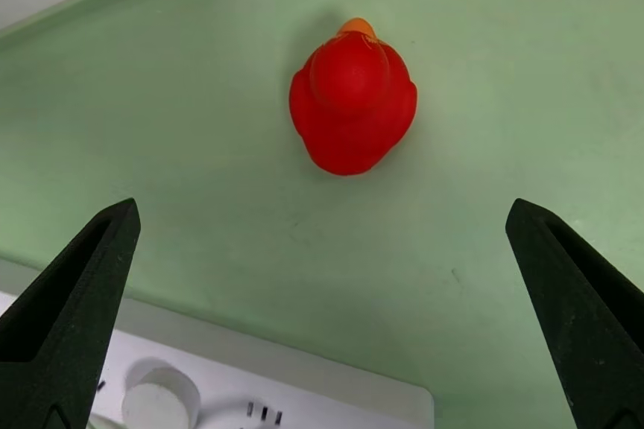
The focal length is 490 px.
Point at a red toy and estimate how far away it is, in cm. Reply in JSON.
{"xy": [353, 94], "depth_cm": 15.7}
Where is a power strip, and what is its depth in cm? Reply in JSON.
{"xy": [346, 420], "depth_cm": 19.4}
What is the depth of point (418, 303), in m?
0.207
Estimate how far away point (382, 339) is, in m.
0.215
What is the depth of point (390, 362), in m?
0.217
